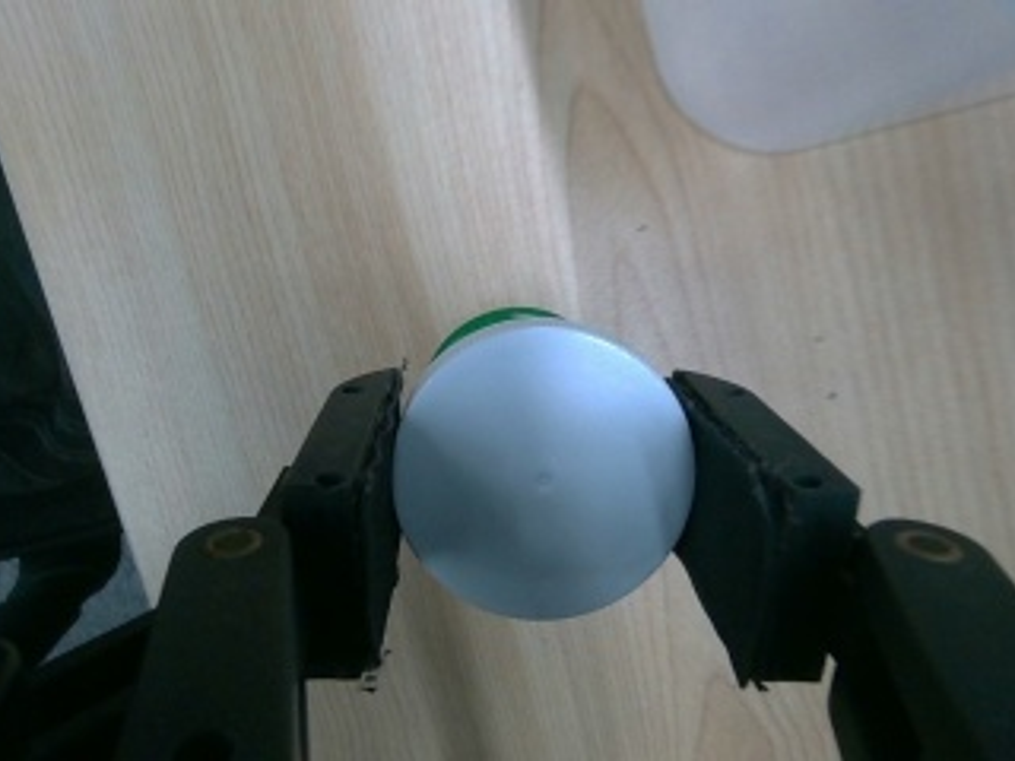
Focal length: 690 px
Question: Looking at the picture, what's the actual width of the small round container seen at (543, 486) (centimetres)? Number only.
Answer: 3.7

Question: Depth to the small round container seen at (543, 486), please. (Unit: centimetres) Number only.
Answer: 8.4

